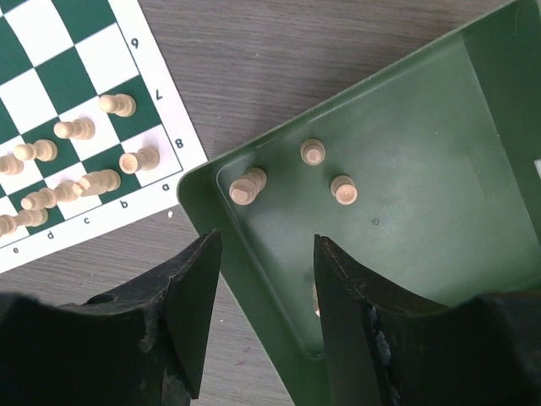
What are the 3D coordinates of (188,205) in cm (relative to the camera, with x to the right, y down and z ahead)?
(-4.9, 0.2, 19.4)

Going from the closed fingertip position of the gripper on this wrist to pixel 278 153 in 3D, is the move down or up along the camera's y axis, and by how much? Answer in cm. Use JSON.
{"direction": "up", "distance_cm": 5.3}

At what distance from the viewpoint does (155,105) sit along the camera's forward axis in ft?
0.774

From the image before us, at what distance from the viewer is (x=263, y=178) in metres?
0.231

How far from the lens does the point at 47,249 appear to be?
0.897 feet

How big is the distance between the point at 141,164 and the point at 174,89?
58mm

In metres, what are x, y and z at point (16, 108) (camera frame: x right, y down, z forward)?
(-0.193, -0.071, 0.248)

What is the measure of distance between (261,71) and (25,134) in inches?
7.40

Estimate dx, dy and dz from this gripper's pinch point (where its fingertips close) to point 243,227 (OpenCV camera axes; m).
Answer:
(-0.018, 0.001, 0.100)

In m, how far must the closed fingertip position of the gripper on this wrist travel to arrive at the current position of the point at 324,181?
0.100

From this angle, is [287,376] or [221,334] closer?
[287,376]

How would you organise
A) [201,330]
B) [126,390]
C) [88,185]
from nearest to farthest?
[126,390]
[201,330]
[88,185]

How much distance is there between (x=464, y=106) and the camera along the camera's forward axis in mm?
213

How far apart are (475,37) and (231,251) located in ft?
0.657

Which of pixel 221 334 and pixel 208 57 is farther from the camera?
pixel 221 334

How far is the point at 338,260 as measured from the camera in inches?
4.25

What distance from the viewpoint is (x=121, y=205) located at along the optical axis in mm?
257

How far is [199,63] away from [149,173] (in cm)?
8.8

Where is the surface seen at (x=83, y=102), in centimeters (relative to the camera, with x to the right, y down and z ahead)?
(-13.9, -7.3, 24.1)

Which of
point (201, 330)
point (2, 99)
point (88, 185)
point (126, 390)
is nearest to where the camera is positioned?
point (126, 390)

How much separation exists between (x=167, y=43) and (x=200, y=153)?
0.078m

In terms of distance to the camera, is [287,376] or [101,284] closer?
[287,376]

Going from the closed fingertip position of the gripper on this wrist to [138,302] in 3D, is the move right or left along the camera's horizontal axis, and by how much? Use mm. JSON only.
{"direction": "left", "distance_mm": 27}

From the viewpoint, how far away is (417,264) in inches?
9.50

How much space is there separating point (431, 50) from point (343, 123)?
0.069 meters

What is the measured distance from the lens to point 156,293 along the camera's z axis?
81 millimetres

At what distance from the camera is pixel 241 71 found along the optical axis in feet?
0.739
